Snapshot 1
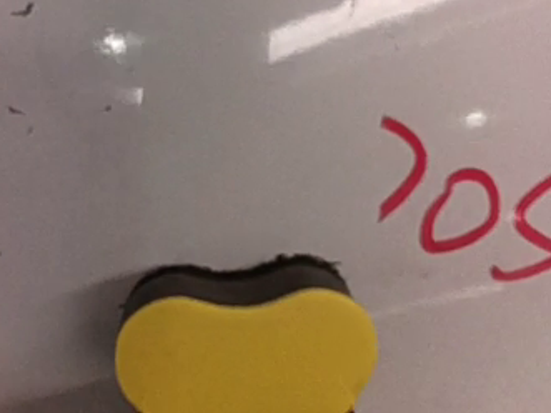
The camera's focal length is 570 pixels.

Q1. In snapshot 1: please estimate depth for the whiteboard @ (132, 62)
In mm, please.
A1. 85

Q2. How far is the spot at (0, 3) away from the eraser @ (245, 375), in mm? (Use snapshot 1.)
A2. 69

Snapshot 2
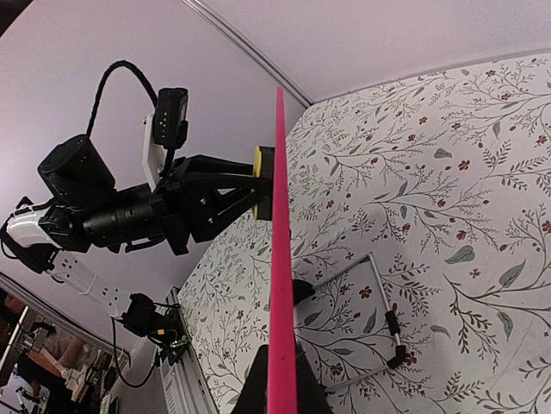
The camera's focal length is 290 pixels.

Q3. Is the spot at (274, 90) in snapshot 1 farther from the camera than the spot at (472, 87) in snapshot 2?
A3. no

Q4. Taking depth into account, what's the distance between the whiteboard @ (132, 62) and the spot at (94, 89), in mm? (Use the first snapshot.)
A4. 8

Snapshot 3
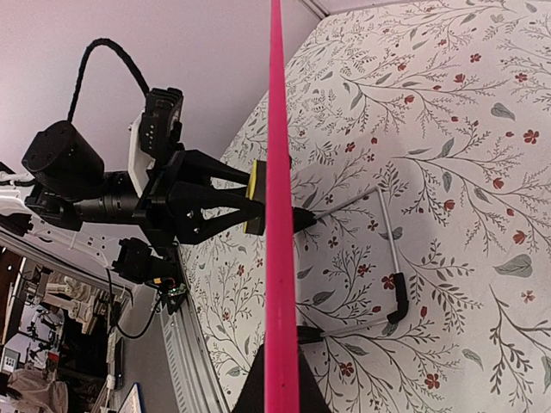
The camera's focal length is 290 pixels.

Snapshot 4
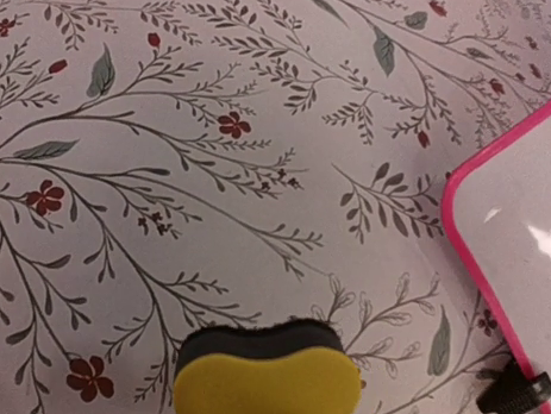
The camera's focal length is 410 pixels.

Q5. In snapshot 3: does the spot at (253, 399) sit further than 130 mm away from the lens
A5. no

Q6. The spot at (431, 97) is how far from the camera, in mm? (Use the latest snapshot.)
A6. 232

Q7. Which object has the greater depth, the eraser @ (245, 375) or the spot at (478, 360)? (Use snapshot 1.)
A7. spot at (478, 360)

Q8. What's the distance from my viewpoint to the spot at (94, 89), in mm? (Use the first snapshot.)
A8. 85

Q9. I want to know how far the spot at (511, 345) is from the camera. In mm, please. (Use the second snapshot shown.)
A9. 166

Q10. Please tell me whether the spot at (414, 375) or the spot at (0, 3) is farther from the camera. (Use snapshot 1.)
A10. spot at (414, 375)

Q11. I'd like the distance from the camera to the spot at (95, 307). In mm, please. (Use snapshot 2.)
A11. 742

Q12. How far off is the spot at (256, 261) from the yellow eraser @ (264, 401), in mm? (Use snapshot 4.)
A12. 96

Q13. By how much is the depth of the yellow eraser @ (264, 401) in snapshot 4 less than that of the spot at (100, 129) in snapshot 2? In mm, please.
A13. 619

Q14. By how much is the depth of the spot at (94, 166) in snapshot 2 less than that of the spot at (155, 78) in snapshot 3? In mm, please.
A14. 387

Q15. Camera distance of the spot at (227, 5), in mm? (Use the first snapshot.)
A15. 84

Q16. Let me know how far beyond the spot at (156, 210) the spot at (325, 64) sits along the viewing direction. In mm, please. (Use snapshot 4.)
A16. 52

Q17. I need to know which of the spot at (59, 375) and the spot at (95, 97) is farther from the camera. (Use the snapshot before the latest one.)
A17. spot at (59, 375)

